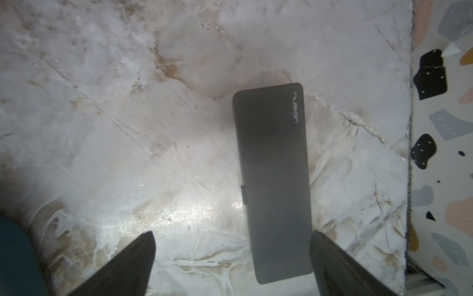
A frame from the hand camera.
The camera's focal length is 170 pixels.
The distance from the fingertips to the black case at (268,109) is 0.111m.
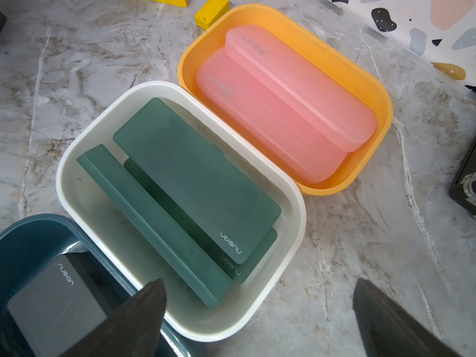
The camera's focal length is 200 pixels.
The distance from the fingertips to the orange bin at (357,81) is 0.256m.
